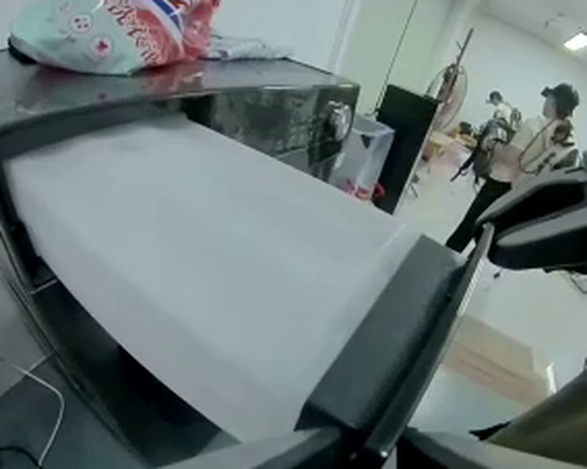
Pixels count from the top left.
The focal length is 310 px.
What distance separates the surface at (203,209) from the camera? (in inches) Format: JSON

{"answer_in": 7.7}

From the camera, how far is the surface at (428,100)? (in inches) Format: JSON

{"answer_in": 78.4}

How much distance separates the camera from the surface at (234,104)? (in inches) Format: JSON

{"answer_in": 13.2}

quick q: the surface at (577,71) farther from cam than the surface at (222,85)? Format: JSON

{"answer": true}

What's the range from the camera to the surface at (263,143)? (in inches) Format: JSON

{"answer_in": 15.9}

